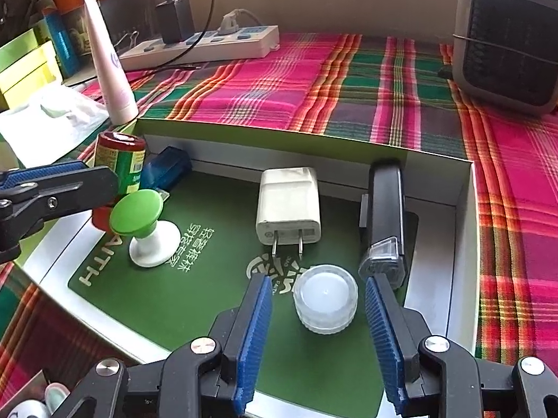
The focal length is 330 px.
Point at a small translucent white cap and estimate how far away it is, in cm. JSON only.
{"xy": [325, 291], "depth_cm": 13.4}
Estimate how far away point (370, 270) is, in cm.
14.1
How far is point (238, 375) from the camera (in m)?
0.070
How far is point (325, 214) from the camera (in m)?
0.188
